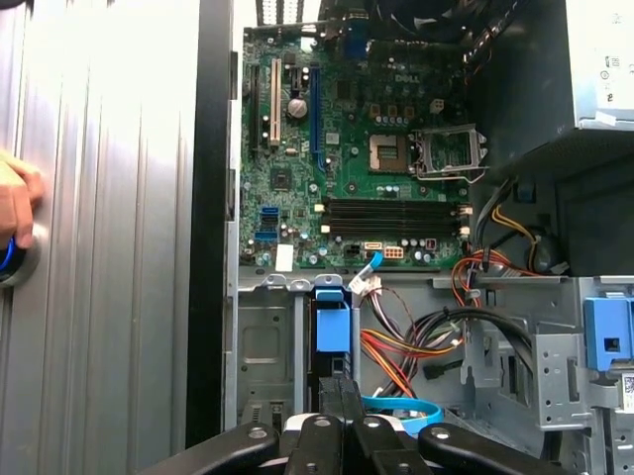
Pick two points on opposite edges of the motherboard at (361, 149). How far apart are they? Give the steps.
Real size ≈ 22.8 cm
Edges: (359, 265), (363, 51)
Size in the image = √((363 - 359)² + (265 - 51)²) = 214 px
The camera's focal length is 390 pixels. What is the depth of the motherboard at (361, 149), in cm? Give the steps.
Distance = focal length · real size / size in the image = 390 · 22.8 / 214 = 41.6 cm
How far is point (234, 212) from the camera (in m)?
0.234
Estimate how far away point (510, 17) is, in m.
0.349
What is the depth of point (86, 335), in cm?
37.9
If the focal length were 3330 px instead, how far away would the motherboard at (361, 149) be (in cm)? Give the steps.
Distance = focal length · real size / size in the image = 3330 · 22.8 / 214 = 354.8 cm
